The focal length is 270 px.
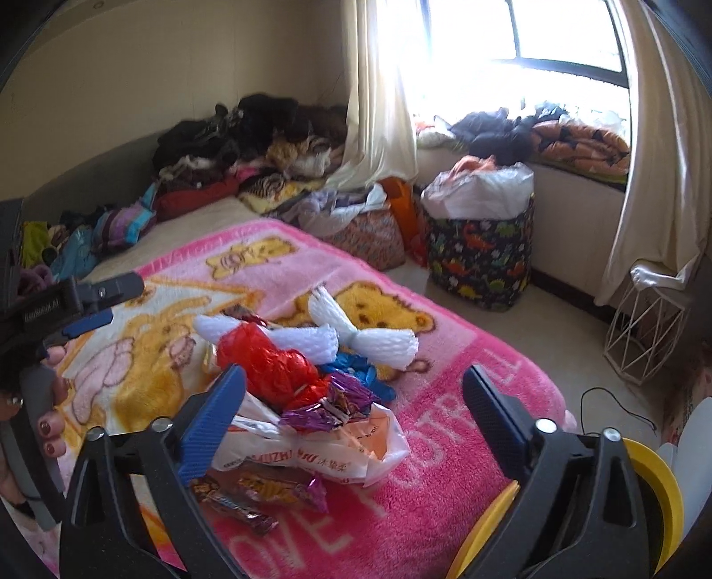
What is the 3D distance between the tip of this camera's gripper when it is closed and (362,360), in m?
0.17

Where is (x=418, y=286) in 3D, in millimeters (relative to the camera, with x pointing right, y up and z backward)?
(323, 30, -1359)

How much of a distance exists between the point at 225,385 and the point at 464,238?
3.577ft

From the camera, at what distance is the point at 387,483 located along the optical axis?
18.5cm

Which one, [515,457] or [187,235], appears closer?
[515,457]

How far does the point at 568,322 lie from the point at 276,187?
5.801 feet

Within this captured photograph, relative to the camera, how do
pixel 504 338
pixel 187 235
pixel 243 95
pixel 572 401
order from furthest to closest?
1. pixel 243 95
2. pixel 504 338
3. pixel 187 235
4. pixel 572 401

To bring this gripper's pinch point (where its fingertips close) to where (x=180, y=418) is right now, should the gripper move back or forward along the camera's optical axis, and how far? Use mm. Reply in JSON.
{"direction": "back", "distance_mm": 57}

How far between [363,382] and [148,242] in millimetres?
1156

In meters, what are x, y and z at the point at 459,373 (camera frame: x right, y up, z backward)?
(0.115, -0.088, -0.274)

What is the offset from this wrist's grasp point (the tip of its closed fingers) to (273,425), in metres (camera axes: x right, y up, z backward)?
(-0.062, -0.064, -0.053)

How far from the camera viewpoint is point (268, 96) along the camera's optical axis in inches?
56.01

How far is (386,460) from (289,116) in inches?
67.01

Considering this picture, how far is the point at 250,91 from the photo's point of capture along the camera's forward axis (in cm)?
177.7

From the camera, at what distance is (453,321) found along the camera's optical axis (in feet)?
1.17

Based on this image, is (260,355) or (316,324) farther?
(316,324)

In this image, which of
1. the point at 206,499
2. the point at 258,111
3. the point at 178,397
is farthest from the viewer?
the point at 258,111

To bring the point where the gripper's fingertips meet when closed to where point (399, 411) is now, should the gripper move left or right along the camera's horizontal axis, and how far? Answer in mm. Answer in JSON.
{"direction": "right", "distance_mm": 44}

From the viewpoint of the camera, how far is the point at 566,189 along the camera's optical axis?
3.011 feet

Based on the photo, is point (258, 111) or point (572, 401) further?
point (258, 111)

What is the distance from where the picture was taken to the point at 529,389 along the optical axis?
9.83 inches

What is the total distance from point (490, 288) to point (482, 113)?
102.1cm

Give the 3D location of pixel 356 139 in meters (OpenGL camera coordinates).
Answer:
(0.016, 0.985, -1.562)

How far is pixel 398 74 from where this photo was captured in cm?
125.6

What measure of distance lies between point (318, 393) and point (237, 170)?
1628 millimetres

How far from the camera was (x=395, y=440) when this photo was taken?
0.17m

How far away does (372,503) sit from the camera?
0.17 m
